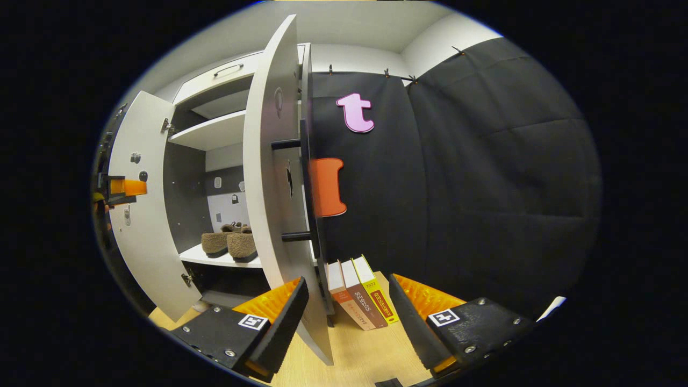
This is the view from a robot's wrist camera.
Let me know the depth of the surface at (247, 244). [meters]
It's 0.423 meters away.

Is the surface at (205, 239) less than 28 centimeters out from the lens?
no

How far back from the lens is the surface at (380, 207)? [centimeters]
93.6 centimeters or so.

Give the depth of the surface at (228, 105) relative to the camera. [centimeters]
Its depth is about 53.2 centimeters.

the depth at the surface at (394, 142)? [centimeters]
Somewhere near 94.9 centimeters.

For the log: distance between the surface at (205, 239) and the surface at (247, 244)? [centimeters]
Estimated: 15.7 centimeters.

